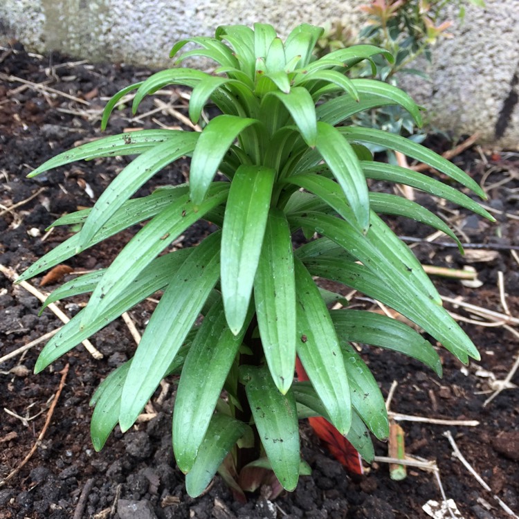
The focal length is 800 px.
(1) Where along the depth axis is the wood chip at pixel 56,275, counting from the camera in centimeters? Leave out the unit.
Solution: 50.5
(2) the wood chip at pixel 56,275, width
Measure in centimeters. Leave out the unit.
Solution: 0.9
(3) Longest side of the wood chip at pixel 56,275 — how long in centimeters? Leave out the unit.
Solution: 2.2
